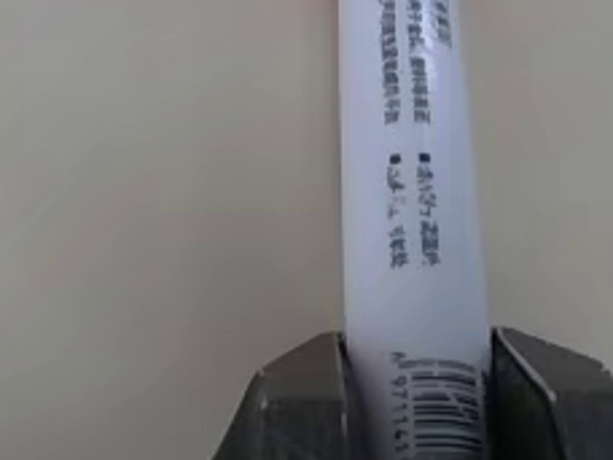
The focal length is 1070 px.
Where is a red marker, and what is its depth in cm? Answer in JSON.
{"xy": [412, 289], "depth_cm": 9.7}
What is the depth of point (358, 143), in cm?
10.9
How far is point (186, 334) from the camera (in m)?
0.104
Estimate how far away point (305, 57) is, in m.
0.123
